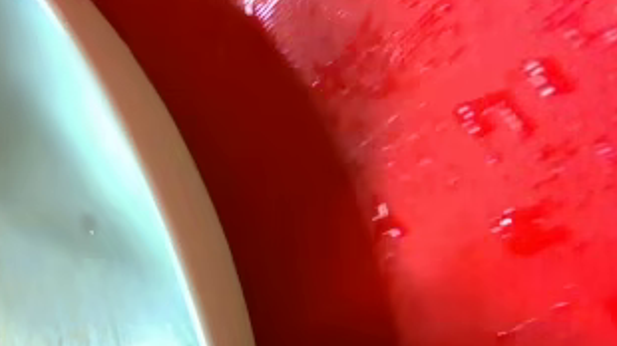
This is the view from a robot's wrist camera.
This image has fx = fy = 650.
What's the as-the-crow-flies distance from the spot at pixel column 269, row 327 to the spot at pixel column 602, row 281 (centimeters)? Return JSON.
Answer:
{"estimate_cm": 4.4}
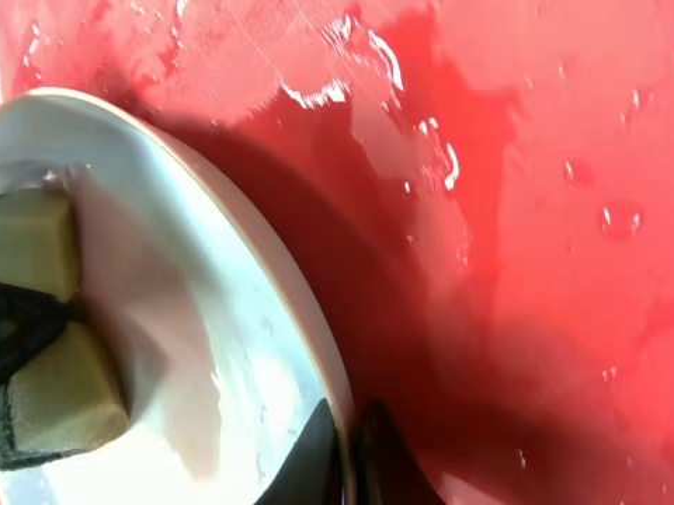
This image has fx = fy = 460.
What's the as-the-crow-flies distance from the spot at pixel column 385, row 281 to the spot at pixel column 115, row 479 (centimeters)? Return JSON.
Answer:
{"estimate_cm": 12.8}
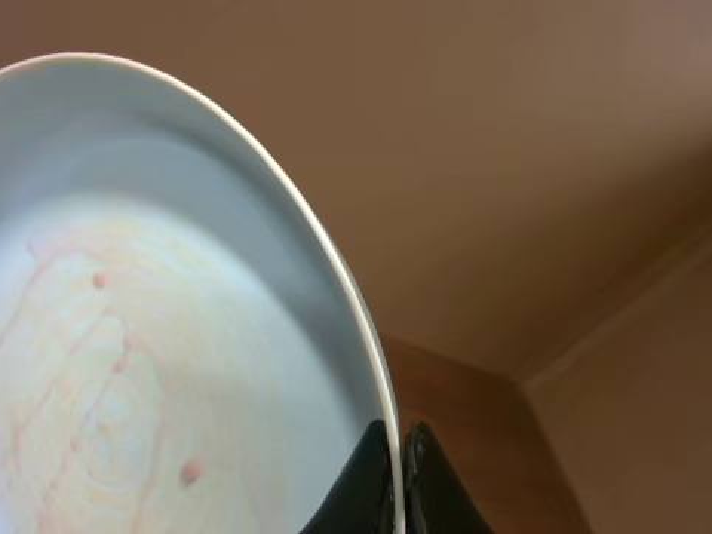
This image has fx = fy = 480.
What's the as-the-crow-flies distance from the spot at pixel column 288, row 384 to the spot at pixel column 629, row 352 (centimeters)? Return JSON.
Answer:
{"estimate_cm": 78.1}
